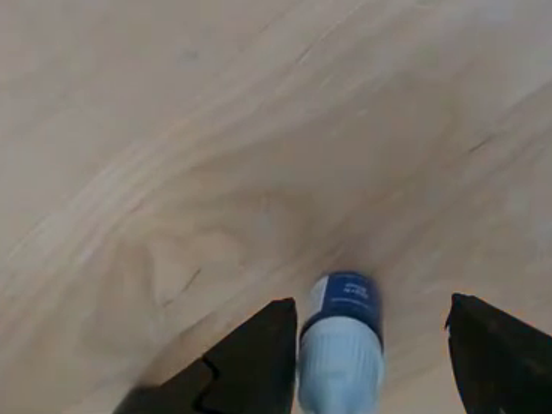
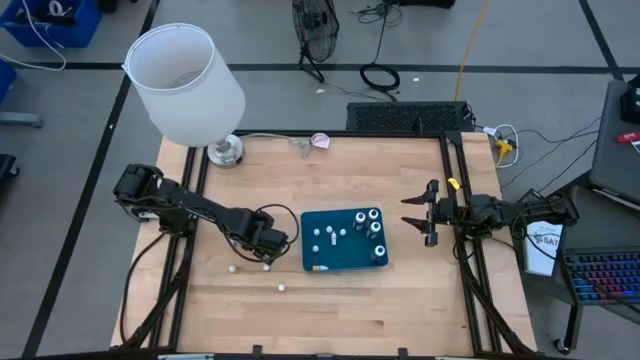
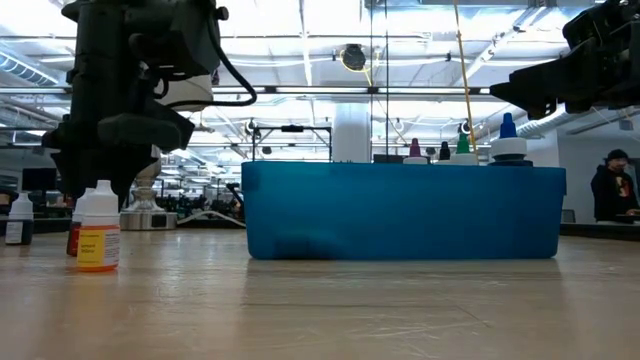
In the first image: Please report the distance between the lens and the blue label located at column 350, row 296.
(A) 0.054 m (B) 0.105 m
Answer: B
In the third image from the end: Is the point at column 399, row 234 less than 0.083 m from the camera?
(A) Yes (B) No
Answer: B
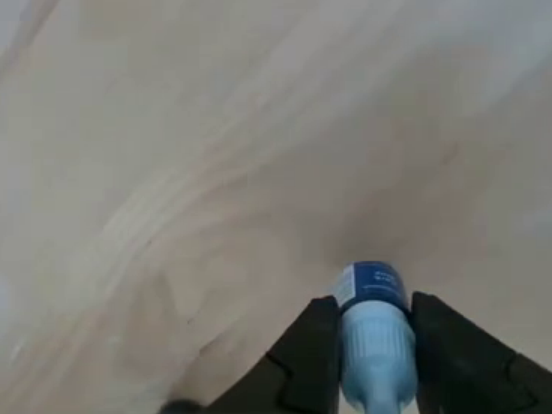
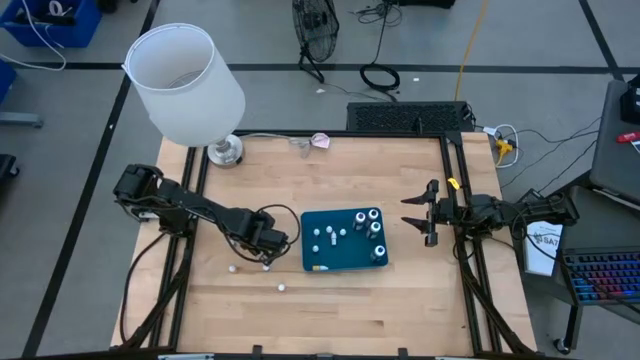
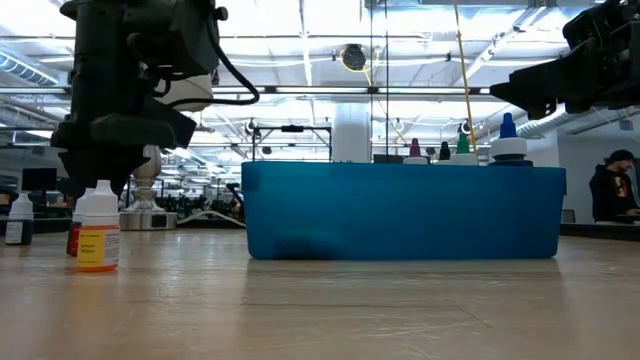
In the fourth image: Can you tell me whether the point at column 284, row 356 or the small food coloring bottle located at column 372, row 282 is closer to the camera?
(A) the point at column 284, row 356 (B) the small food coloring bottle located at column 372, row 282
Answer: A
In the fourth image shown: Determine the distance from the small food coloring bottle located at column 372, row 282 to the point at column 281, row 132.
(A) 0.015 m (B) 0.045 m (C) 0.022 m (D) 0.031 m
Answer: B
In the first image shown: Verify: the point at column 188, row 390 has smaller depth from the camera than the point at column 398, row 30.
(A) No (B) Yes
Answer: B
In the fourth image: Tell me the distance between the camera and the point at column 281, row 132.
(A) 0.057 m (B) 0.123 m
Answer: B
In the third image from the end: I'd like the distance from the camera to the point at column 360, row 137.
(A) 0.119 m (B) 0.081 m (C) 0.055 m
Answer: A
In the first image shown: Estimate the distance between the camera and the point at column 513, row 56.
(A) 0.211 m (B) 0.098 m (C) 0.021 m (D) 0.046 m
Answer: B
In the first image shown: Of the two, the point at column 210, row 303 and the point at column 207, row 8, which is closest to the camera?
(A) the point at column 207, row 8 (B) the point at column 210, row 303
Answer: A
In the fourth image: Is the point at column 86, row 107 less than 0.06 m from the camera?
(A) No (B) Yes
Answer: A
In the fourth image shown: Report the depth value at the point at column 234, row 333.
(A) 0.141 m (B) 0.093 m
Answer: A
